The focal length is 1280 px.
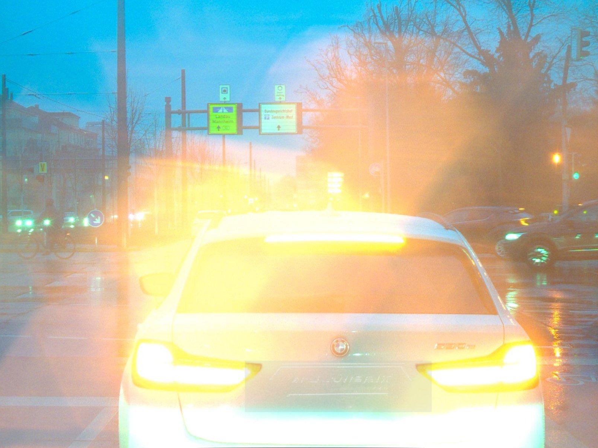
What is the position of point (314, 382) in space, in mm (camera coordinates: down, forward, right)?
(598, 4873, 57)

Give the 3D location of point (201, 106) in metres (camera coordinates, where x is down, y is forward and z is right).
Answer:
(-6.28, 69.14, -5.28)

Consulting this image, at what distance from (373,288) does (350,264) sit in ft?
0.44

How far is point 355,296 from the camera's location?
4.91m

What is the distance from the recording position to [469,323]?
4.87 m

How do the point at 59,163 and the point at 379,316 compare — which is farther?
the point at 59,163

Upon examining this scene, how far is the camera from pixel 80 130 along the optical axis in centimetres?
4454

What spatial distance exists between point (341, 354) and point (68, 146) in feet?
133

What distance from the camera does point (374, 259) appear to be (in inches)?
193

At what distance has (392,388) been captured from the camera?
16.0 ft

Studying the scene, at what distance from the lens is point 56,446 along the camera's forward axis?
4.89 m

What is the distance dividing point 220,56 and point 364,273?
64822mm

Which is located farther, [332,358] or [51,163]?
[51,163]

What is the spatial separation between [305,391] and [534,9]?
12.6 m

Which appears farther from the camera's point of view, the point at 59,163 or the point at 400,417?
the point at 59,163

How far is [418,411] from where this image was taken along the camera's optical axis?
491 centimetres

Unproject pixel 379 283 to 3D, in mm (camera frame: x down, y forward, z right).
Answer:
(229, 4937, 312)

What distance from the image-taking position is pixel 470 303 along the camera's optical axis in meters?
4.86

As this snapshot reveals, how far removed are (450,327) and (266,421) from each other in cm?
79

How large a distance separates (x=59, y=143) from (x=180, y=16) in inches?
843

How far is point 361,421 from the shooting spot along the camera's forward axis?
15.9 ft
